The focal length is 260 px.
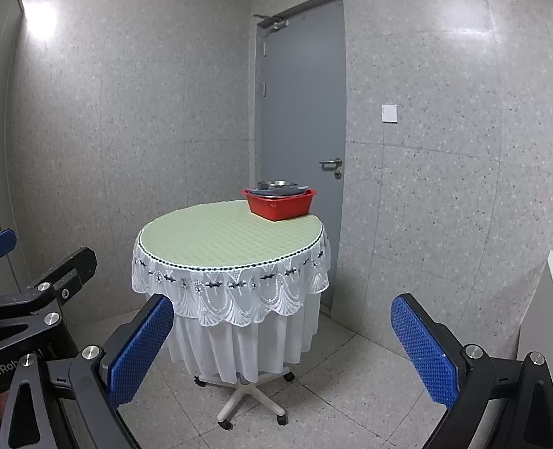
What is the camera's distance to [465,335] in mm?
953

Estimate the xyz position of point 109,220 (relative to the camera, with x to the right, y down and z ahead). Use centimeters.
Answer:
(-104.6, -2.2, 141.3)

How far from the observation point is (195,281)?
0.544m

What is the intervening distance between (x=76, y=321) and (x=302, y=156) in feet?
6.333

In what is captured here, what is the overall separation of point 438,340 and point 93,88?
176.6 centimetres

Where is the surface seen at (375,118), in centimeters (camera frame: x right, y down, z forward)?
(47.5, -50.6, 113.1)

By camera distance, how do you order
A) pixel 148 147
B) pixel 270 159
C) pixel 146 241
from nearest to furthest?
pixel 146 241 < pixel 148 147 < pixel 270 159

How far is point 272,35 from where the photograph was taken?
1.571 m

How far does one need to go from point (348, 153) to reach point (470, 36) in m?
0.879

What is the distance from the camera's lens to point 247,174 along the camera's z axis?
2.002 m

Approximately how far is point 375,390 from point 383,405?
0.102m

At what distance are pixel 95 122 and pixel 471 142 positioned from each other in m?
1.909

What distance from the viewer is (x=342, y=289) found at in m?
1.547

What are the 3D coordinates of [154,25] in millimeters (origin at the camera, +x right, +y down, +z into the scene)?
(-802, -1290, 1212)

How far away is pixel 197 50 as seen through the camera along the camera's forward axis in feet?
4.810

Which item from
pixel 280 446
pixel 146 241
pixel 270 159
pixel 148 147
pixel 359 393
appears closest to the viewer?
pixel 146 241

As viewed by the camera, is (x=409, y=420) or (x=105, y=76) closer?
(x=409, y=420)

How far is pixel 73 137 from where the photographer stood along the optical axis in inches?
44.80

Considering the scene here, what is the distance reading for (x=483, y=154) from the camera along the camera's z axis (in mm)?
775

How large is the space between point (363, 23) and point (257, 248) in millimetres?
1226

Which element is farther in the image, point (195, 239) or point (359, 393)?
point (359, 393)

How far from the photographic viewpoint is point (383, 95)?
3.479 feet

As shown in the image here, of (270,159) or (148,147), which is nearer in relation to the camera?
(148,147)
